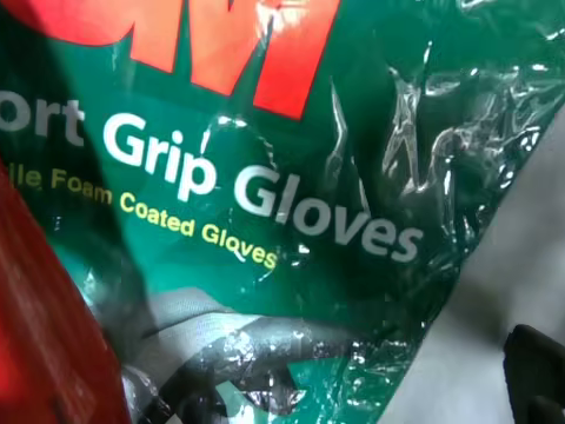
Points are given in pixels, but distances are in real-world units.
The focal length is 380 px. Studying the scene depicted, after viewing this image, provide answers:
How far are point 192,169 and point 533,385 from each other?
0.292ft

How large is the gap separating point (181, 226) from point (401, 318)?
0.200ft

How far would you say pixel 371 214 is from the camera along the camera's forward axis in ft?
0.297

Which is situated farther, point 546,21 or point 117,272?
point 117,272

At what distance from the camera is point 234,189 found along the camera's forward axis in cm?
9.3

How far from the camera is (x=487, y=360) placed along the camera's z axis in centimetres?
9.9

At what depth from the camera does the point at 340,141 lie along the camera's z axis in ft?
0.285

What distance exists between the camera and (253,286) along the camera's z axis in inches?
3.88

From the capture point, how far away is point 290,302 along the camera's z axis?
0.099 meters

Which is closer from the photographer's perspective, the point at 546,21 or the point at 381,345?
the point at 546,21

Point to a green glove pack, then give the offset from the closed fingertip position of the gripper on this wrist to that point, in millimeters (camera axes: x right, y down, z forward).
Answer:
(321, 177), offset (3, -42, -5)

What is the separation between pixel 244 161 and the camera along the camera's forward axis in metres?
0.092

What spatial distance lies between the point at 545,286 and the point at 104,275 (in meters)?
0.114

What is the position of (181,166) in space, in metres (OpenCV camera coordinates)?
(-0.024, -0.011, 0.094)

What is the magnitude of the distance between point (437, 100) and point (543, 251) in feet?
0.153

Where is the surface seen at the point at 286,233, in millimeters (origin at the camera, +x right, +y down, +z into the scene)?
(1, 5, 95)

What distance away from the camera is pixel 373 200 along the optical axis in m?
0.090
